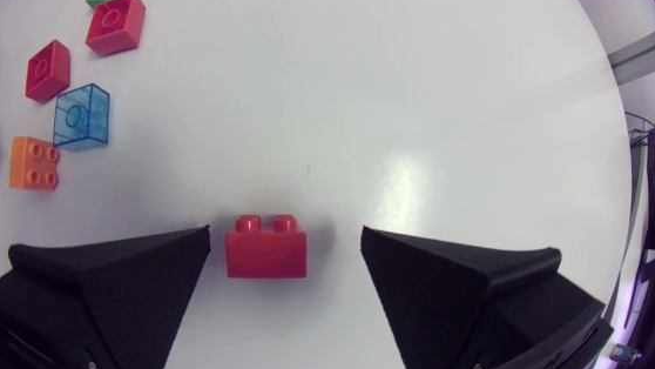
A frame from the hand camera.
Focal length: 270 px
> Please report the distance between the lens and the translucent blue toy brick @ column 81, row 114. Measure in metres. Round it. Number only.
0.11
